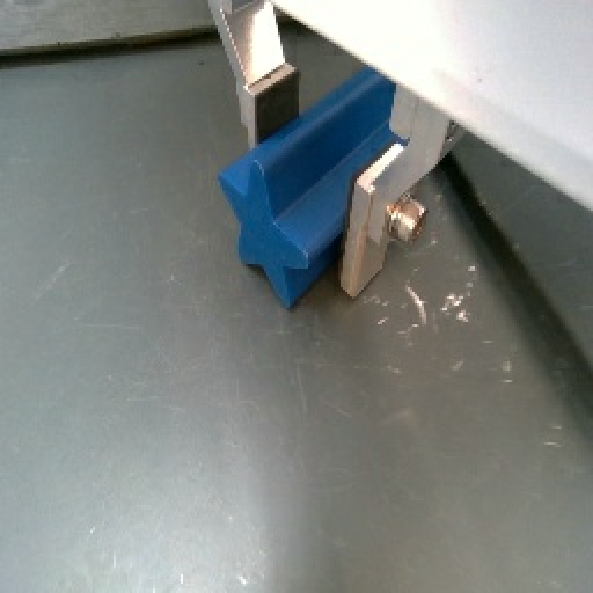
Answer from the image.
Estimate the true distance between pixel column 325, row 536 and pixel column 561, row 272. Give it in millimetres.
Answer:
roughly 123 millimetres
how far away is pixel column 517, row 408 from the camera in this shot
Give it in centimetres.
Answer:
roughly 11.9 centimetres
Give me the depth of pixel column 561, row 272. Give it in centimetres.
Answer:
roughly 14.4 centimetres
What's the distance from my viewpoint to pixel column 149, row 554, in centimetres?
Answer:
roughly 9.7 centimetres
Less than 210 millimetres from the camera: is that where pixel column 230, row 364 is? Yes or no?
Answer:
yes
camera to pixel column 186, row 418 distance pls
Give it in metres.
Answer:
roughly 0.115 metres
